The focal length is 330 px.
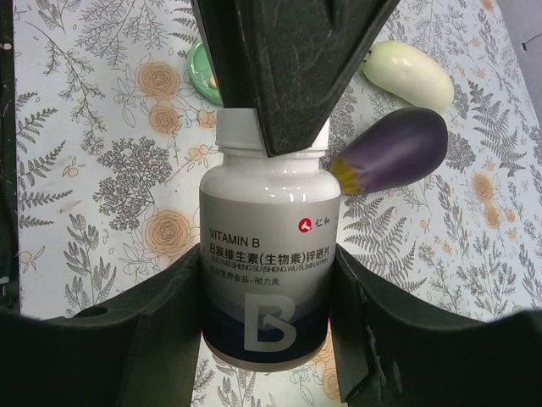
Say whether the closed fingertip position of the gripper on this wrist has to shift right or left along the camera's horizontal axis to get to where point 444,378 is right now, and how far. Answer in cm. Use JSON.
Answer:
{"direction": "right", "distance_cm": 2.9}

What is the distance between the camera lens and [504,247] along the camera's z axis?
43.5 centimetres

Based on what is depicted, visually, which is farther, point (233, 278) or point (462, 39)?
point (462, 39)

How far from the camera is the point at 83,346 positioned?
0.05 m

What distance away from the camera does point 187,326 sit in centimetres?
10.6

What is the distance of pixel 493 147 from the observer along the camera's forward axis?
0.48 m

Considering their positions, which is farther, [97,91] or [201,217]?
[97,91]

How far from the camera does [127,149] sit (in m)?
0.29

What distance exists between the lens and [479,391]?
0.04 m

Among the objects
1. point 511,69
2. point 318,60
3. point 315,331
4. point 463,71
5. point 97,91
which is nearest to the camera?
point 318,60

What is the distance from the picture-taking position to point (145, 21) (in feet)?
1.06

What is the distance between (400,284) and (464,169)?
0.647 ft

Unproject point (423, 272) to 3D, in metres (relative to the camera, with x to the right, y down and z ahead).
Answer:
(0.172, 0.074, 0.375)

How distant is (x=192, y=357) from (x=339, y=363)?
0.171ft

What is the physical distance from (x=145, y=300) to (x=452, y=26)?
612 millimetres

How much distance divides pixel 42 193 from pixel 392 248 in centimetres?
33.7

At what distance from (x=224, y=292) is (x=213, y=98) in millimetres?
253

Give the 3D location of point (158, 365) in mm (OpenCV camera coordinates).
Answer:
(-27, 38, 80)

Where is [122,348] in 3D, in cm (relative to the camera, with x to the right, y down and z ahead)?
(-2.7, 2.6, 6.1)

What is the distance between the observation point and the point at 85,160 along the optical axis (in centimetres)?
27.4

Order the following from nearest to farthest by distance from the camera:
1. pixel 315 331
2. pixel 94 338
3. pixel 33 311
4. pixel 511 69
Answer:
pixel 94 338
pixel 315 331
pixel 33 311
pixel 511 69

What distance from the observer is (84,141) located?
0.28 m

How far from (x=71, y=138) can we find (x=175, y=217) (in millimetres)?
107

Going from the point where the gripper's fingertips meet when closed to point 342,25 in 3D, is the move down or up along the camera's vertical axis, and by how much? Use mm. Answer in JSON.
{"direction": "up", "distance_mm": 66}

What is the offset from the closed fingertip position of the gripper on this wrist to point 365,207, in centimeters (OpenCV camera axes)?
(10.5, -1.9, 21.8)

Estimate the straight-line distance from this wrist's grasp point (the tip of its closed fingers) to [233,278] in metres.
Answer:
0.05

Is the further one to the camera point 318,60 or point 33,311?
point 33,311
